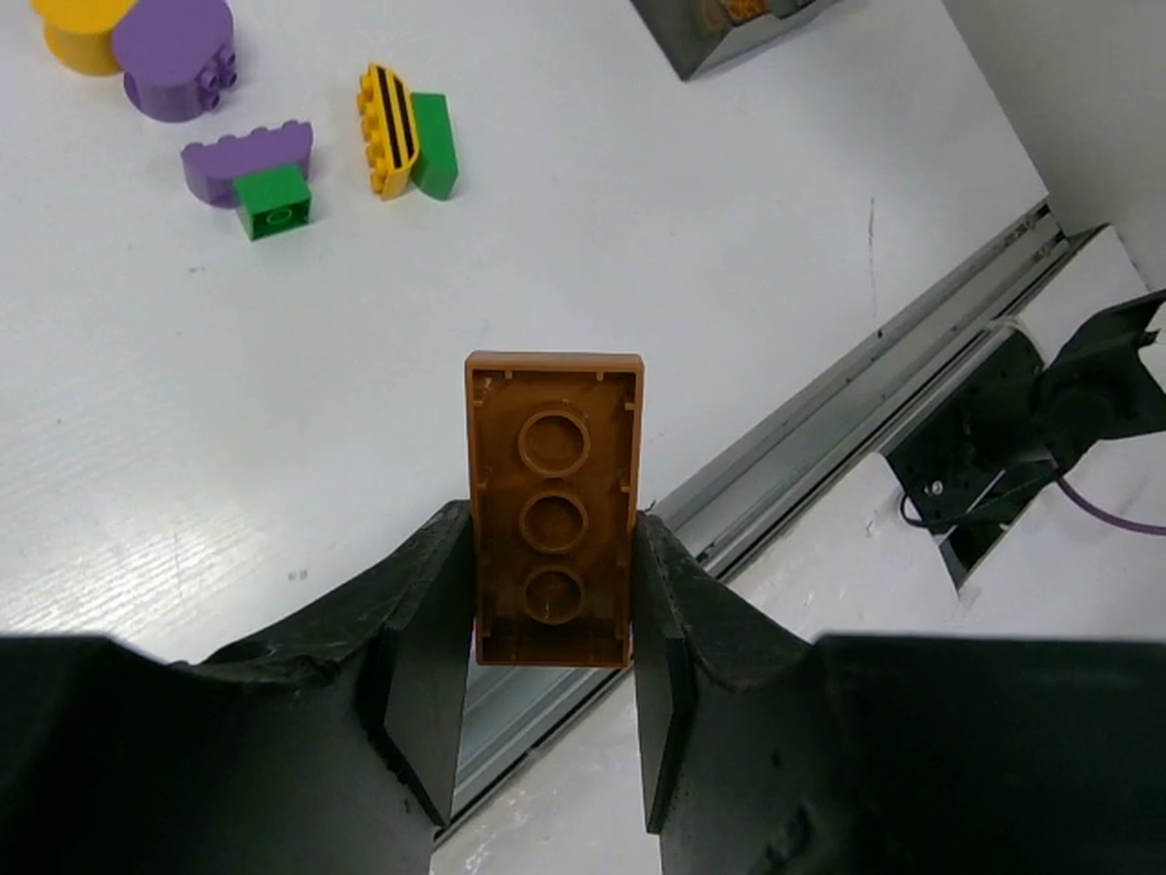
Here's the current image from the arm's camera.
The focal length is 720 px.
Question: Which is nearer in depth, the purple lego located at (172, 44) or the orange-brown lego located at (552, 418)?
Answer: orange-brown lego

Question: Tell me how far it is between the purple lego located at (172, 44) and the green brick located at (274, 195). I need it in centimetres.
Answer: 8.4

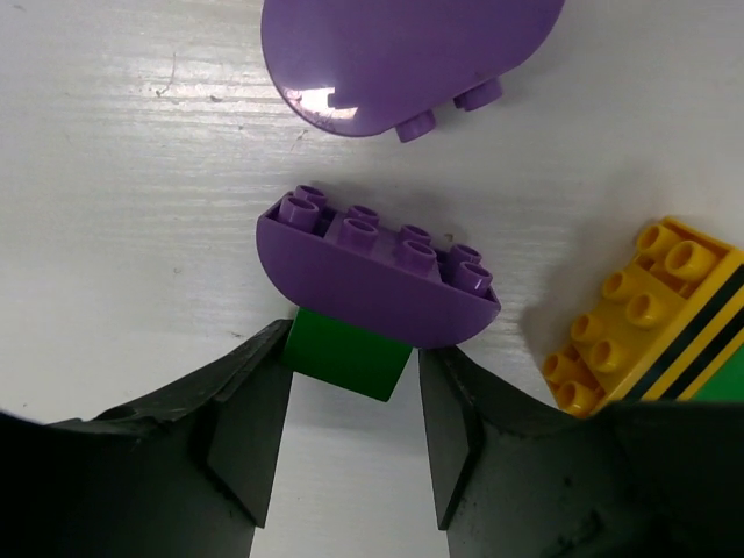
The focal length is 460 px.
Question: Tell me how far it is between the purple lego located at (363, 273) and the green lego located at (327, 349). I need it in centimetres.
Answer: 2.5

